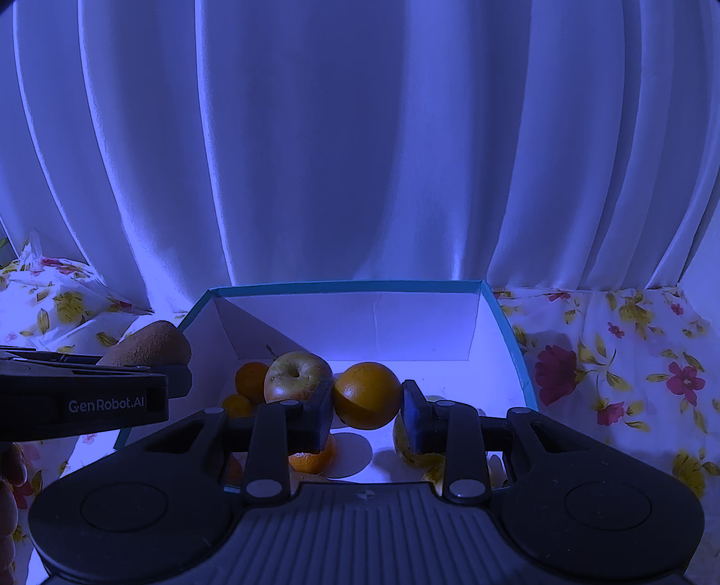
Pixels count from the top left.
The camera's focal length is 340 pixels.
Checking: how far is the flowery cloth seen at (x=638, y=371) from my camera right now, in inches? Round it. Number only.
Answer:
12
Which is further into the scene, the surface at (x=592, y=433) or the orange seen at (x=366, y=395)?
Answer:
surface at (x=592, y=433)
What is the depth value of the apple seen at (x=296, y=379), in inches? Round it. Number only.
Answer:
12
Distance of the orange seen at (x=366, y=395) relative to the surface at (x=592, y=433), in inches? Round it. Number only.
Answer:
11
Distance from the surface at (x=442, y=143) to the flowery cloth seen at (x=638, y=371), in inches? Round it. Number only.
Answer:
14
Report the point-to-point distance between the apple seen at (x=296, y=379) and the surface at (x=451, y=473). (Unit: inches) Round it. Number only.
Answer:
10
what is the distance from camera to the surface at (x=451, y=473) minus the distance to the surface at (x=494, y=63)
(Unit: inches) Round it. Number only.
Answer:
-9
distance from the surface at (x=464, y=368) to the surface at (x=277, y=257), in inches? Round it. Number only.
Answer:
10
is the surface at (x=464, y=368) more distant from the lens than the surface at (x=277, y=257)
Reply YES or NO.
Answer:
NO
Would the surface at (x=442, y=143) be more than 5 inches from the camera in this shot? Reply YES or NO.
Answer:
YES
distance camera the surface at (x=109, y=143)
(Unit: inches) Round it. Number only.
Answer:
12
